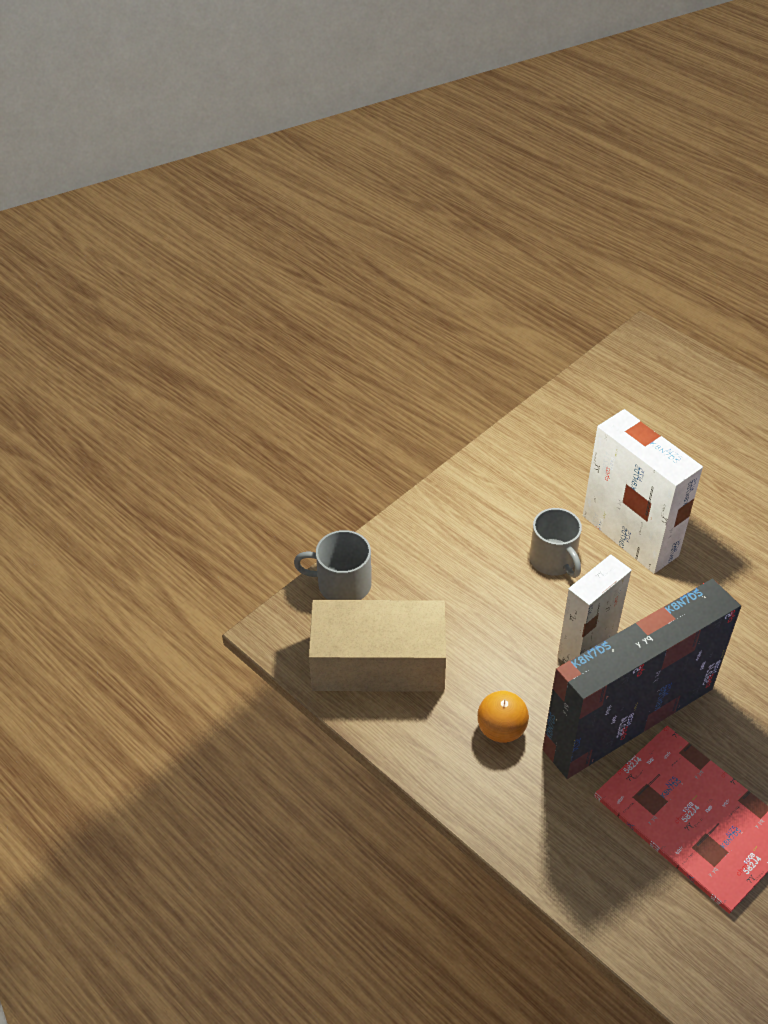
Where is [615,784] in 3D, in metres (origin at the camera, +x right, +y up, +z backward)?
(0.320, -0.377, -1.681)

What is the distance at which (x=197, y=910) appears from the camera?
2299 mm

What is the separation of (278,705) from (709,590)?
119.5 centimetres

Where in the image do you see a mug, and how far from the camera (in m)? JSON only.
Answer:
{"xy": [556, 532], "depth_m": 1.971}

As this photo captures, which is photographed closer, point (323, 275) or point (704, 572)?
point (704, 572)

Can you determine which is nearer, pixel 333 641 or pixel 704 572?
pixel 333 641

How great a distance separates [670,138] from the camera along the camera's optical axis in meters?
4.040

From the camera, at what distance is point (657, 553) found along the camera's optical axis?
6.243 feet

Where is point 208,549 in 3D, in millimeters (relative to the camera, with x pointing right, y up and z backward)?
(-417, -89, -2887)

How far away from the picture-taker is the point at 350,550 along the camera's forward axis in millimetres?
1934

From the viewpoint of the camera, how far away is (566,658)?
1.817m

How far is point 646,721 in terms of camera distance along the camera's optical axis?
1725mm

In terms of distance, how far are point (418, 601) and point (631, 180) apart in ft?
8.240

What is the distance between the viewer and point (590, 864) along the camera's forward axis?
5.300 ft

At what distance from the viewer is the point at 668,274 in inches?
140.17

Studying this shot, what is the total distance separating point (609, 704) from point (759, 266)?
234.8 centimetres

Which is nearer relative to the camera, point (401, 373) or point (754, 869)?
point (754, 869)

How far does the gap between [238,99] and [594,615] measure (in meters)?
2.778
